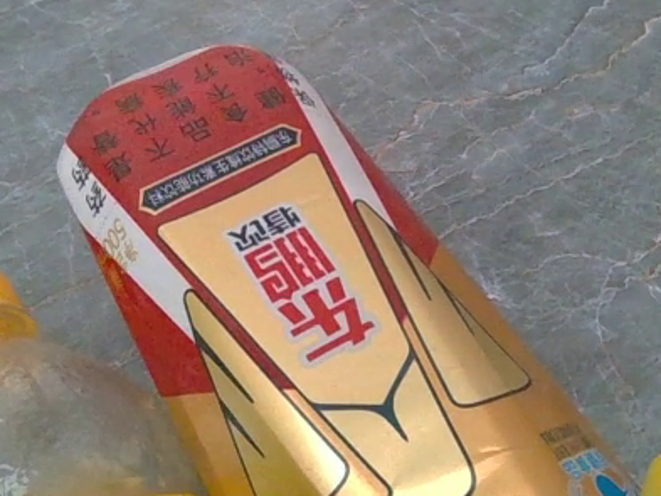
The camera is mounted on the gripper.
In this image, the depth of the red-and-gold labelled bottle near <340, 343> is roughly 4.2 in.
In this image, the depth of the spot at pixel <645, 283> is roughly 7.4 in.
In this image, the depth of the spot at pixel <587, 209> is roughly 8.0 in.
